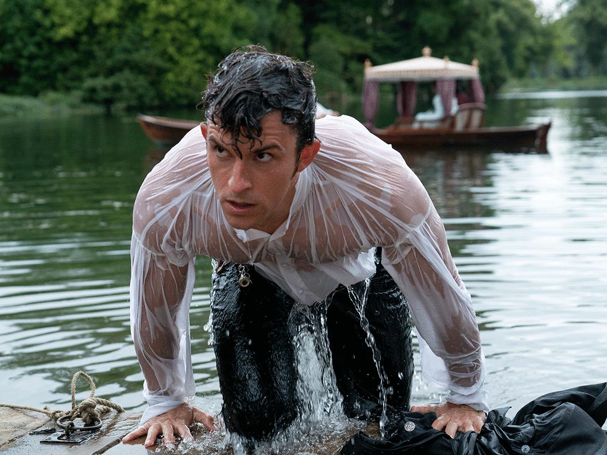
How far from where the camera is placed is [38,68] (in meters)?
41.1

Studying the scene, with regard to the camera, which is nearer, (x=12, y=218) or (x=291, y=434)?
(x=291, y=434)

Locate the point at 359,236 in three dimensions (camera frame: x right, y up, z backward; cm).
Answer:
(20, -3, -272)

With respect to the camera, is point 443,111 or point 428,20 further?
point 428,20

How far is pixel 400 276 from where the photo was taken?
2.83 m

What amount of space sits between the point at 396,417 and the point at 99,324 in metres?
2.91

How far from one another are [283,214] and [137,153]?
55.6ft

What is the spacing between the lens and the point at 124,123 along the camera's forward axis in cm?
3141

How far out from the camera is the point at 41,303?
597 centimetres

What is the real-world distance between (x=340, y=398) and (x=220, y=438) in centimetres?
60

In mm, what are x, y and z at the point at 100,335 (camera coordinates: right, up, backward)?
(-1414, -749, -5314)

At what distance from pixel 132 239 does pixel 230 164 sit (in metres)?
0.82

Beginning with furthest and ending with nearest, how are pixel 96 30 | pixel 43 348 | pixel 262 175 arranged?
pixel 96 30, pixel 43 348, pixel 262 175

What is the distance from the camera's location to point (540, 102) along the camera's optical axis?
42.9 meters

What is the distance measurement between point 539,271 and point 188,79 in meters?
38.1

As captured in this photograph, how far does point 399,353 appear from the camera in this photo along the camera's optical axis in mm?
3337

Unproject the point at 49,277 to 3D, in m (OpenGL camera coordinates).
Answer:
(-2.23, -0.44, -6.73)

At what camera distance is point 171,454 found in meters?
3.08

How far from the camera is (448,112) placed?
19.8 metres

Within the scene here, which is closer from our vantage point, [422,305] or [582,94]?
[422,305]

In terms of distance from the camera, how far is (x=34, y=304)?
234 inches

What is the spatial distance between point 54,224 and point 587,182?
8.09 metres

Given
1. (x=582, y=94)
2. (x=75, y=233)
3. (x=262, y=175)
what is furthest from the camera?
(x=582, y=94)
